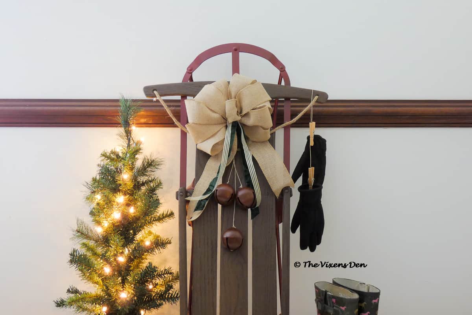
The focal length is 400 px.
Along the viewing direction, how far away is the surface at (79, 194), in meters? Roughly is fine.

1.5 m

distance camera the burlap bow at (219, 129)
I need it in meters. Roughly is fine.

1.2 m

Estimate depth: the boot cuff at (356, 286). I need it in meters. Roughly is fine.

1.3 m

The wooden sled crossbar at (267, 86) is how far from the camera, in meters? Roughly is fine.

1.2 m

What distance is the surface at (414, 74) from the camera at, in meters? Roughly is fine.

1.5 m

